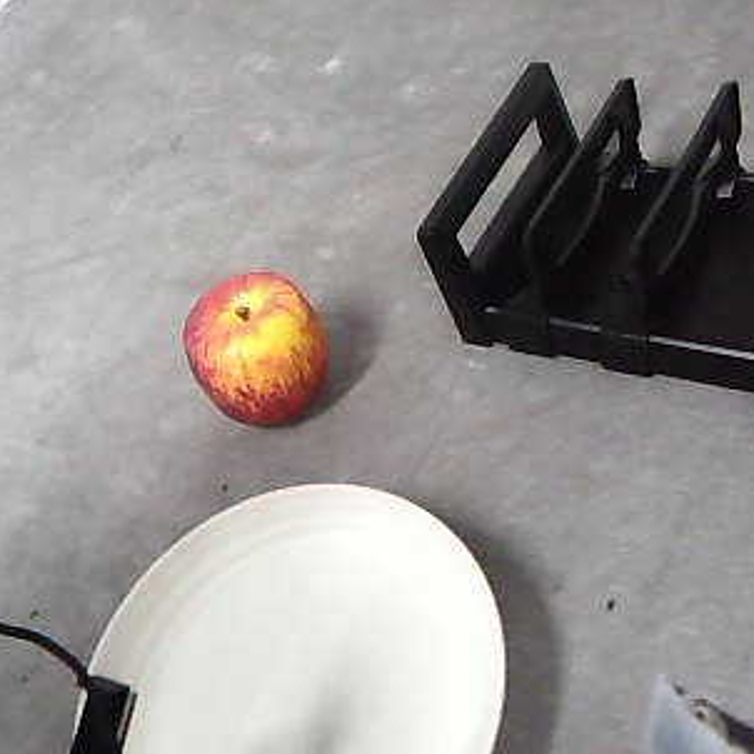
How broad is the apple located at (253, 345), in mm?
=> 69mm
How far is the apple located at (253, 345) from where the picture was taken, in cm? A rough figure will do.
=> 55cm
